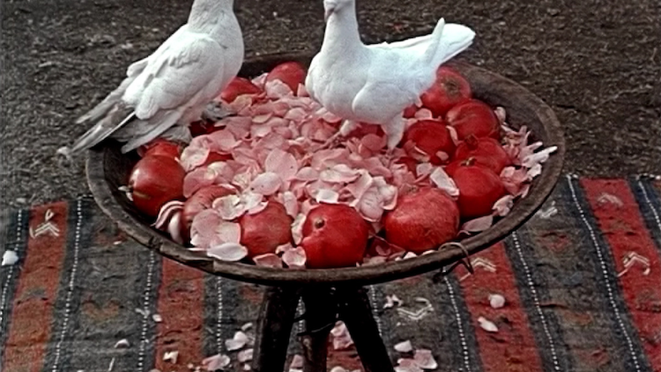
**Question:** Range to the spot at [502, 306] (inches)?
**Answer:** That's 99.9in.

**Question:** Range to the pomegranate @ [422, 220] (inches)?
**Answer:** That's 66.4in.

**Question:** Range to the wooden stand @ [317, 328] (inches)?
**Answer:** That's 78.5in.

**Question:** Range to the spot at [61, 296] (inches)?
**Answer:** That's 101.5in.

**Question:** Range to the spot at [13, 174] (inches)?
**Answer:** That's 116.1in.

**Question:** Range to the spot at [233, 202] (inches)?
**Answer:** That's 68.5in.

